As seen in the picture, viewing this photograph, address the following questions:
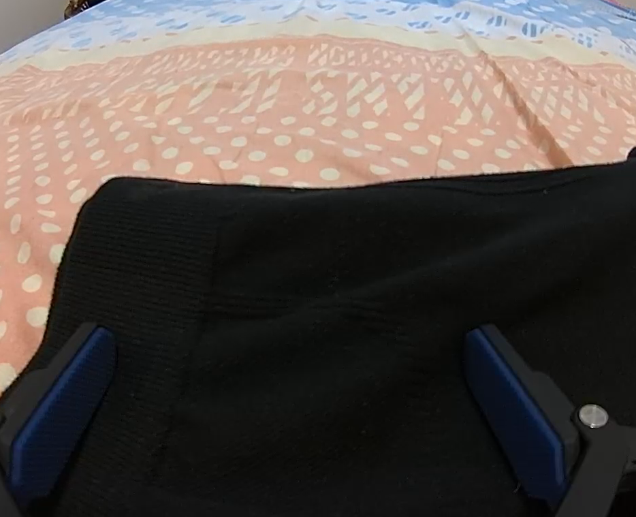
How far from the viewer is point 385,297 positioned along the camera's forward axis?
0.114m

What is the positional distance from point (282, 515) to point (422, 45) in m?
0.386

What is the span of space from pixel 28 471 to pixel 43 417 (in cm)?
1.2

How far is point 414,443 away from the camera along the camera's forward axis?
0.093m

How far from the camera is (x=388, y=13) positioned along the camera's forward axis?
0.436 m

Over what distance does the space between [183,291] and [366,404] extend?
6.0 centimetres

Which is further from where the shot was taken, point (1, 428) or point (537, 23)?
point (537, 23)

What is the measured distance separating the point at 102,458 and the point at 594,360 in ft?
0.443

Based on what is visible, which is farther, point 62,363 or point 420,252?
point 420,252

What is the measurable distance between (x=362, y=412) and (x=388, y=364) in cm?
1.4

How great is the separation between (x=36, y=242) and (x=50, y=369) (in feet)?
0.345

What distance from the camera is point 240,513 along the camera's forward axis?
8.0 cm

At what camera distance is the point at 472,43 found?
359 millimetres

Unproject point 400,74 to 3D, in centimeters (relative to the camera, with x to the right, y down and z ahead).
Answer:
(6.5, -13.8, 29.3)

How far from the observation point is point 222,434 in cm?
9.2

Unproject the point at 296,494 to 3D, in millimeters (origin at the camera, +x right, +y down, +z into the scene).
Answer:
(-4, 54, 84)

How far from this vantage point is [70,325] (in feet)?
0.354

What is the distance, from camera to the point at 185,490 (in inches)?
3.26

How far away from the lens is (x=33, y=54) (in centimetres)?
42.3

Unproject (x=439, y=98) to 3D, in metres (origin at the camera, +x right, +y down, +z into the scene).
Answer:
(0.085, -0.107, 0.263)

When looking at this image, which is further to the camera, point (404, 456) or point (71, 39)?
point (71, 39)

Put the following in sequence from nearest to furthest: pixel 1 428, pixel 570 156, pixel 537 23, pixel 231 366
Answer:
pixel 1 428 < pixel 231 366 < pixel 570 156 < pixel 537 23

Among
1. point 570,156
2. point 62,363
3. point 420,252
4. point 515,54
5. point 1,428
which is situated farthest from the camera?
point 515,54
